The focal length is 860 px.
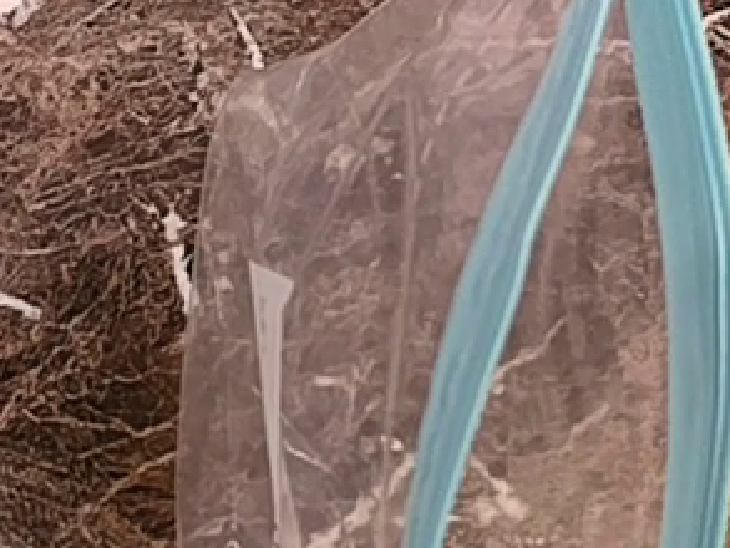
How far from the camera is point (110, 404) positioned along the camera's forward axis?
10.94 inches

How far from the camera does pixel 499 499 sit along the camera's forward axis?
27.6 cm

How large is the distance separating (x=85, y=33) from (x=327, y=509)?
0.683ft

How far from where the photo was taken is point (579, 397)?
29.0 cm

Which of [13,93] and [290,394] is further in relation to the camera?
[13,93]

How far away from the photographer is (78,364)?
282mm

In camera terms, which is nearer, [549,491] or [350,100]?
[549,491]

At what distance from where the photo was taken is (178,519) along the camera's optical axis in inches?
10.51

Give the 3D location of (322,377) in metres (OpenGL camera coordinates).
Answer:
(-0.014, -0.035, -0.287)

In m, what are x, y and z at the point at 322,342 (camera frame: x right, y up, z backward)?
(-0.014, -0.023, -0.290)

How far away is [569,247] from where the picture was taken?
12.14 inches

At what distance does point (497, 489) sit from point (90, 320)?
150mm

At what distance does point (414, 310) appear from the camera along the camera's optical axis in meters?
0.298

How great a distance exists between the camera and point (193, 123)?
31.5cm

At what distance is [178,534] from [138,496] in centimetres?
1.8

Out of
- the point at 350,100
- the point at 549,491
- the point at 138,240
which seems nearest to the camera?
the point at 549,491

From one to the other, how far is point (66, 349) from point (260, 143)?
4.07 inches

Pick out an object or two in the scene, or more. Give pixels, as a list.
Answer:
- light blue zipper (509, 302)
